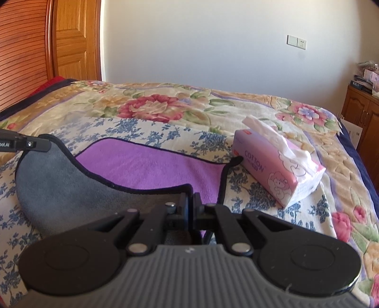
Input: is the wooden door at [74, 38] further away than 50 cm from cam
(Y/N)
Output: Y.
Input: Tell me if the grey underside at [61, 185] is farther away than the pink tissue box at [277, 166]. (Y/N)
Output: N.
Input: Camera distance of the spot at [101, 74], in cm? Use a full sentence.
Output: The camera is separated from the spot at [101, 74] by 170.1 cm.
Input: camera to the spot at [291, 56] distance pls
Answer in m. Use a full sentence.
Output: From the viewpoint of this photo, the spot at [291, 56] is 1.132 m away.
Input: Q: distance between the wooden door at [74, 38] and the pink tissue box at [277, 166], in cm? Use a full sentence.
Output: The distance from the wooden door at [74, 38] to the pink tissue box at [277, 166] is 196.1 cm.
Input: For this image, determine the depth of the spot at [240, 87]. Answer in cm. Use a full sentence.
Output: Along the camera's viewing axis, the spot at [240, 87] is 143.2 cm out.
